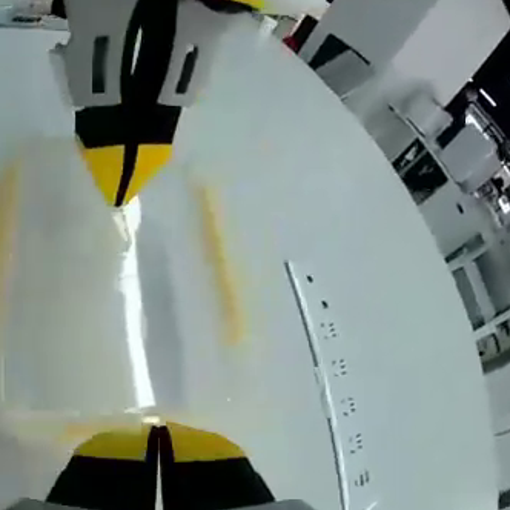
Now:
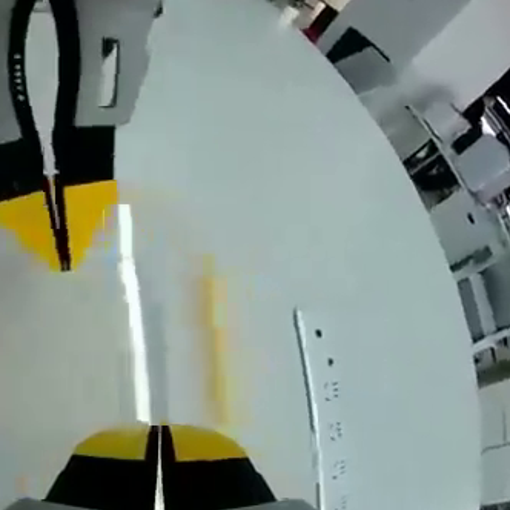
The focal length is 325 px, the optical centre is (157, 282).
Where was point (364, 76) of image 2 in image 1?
[345, 78]
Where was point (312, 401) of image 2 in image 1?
[322, 374]
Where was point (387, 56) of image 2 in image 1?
[368, 59]
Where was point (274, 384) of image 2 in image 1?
[282, 356]
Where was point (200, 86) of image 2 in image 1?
hidden
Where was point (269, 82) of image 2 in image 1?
[254, 93]
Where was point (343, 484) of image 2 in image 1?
[362, 459]
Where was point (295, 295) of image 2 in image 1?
[293, 276]
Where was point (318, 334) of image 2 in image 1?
[324, 304]
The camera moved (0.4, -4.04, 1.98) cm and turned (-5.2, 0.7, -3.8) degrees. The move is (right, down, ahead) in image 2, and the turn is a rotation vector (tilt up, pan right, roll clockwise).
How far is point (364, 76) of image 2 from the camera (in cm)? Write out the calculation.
Match in image 1: (345, 78)
Lens distortion: too large to triangulate
Estimated depth ≈ 102.2 cm
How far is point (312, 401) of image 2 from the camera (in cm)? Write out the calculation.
Match in image 1: (322, 374)
Lens distortion: too large to triangulate
Estimated depth ≈ 26.7 cm
